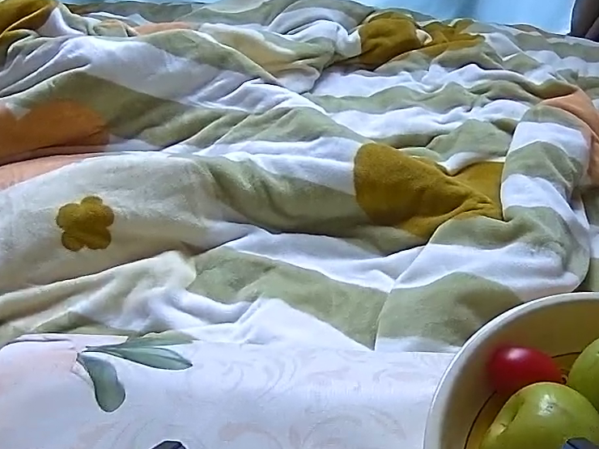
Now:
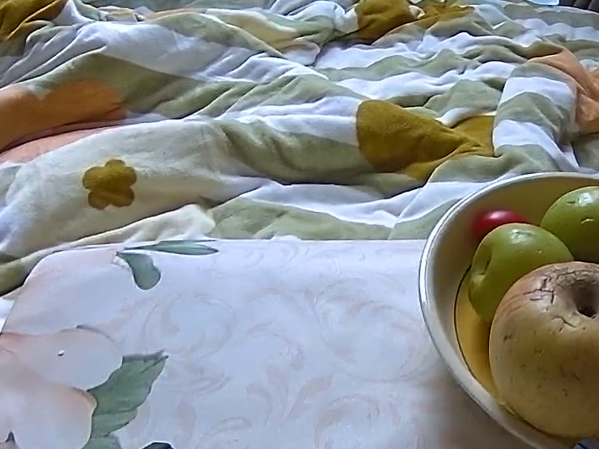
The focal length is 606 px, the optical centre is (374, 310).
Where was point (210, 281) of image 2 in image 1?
[181, 409]
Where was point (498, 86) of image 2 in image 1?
[507, 128]
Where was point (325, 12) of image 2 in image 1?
[327, 33]
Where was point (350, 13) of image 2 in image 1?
[354, 35]
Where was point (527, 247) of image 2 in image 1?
[554, 422]
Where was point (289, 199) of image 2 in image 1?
[277, 251]
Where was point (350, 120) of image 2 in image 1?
[348, 166]
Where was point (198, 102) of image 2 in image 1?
[186, 130]
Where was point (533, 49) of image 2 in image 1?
[545, 88]
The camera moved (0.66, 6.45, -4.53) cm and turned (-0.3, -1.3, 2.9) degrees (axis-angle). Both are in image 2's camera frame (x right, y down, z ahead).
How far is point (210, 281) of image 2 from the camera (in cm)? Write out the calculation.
In image 1: (181, 409)
Lens distortion: too large to triangulate
Depth ~ 31.9 cm
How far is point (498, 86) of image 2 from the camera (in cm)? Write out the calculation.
In image 1: (507, 128)
Lens distortion: too large to triangulate
Depth ~ 82.7 cm
